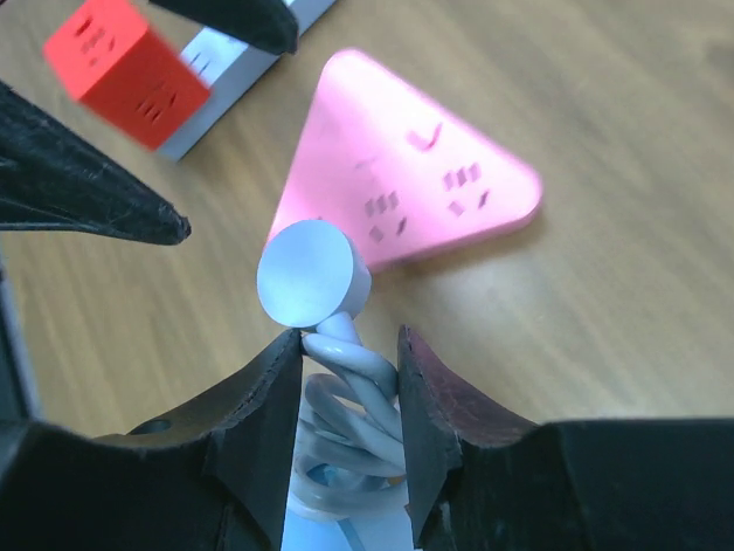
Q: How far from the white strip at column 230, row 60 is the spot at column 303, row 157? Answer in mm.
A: 113
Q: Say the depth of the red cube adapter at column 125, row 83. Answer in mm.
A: 263
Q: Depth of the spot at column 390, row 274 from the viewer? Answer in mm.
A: 262
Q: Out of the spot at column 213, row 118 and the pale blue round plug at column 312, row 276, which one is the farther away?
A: spot at column 213, row 118
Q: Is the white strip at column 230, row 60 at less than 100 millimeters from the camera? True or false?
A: False.
